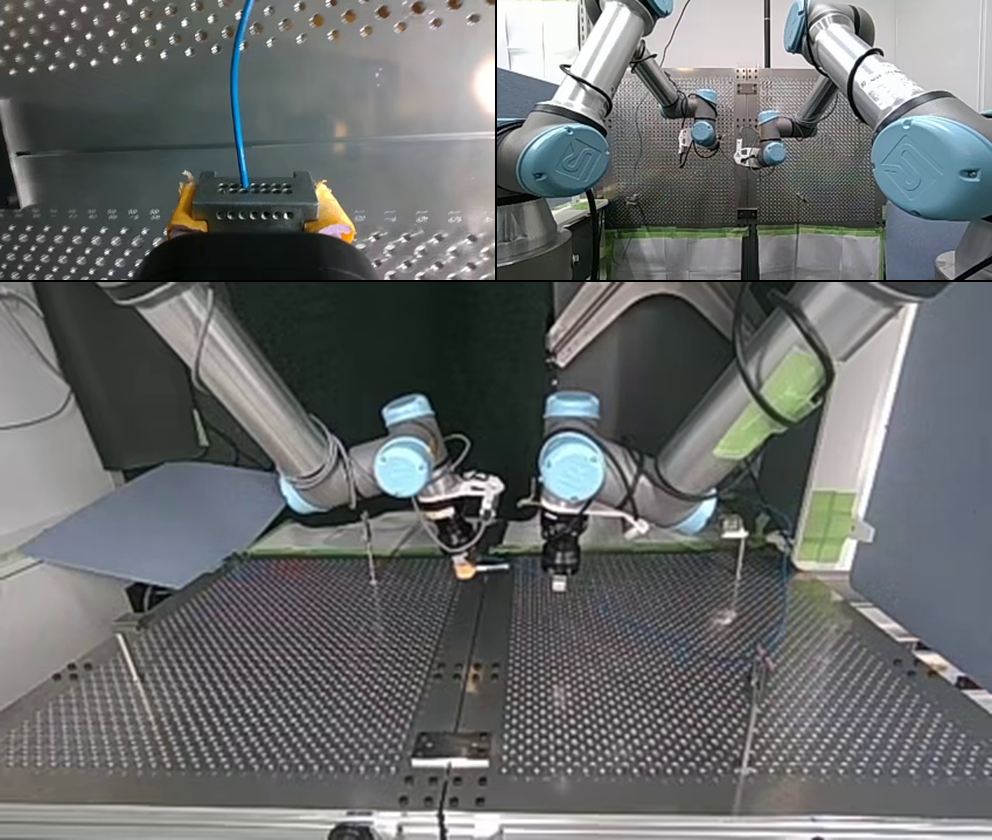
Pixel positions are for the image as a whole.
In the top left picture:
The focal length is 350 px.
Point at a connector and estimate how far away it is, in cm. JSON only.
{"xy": [256, 197], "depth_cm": 11.5}
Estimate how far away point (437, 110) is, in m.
0.22
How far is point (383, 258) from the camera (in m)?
0.25
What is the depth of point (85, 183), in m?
0.30
